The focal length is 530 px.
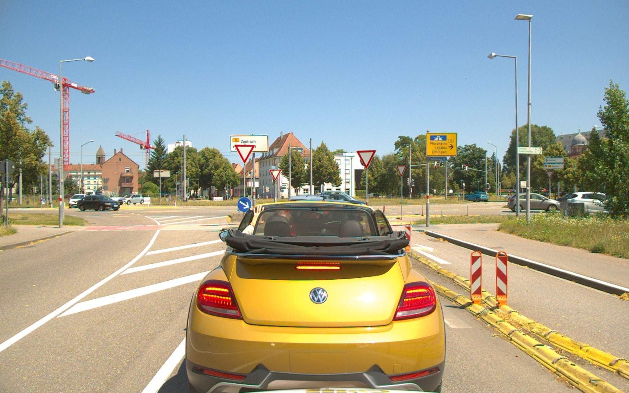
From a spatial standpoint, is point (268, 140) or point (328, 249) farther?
point (268, 140)

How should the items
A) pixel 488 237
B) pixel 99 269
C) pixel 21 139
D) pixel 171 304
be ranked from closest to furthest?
pixel 171 304 < pixel 99 269 < pixel 488 237 < pixel 21 139

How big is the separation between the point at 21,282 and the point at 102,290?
7.51ft

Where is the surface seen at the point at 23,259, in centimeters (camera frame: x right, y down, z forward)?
(-782, 166, 1397)

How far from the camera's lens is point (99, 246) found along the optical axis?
17234mm

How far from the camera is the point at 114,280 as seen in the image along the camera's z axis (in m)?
9.77

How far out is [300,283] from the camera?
335 centimetres

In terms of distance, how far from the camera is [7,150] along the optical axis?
3561cm

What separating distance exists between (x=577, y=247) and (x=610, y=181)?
1153 centimetres

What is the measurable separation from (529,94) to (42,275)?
59.1ft

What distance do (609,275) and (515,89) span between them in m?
25.6

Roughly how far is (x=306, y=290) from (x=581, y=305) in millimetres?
5844

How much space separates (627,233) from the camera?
1562 cm

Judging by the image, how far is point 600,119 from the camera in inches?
965

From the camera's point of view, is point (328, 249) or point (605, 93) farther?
point (605, 93)

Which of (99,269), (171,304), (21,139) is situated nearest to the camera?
(171,304)

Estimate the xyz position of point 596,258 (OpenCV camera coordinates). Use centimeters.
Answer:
(623, 140, 1189)

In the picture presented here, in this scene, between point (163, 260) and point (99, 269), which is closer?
point (99, 269)

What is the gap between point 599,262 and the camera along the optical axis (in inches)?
444

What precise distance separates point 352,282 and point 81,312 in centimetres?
504

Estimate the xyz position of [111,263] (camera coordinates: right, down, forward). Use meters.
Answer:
(-4.90, 1.56, 12.43)

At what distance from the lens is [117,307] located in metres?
7.30

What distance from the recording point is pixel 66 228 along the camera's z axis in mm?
27396
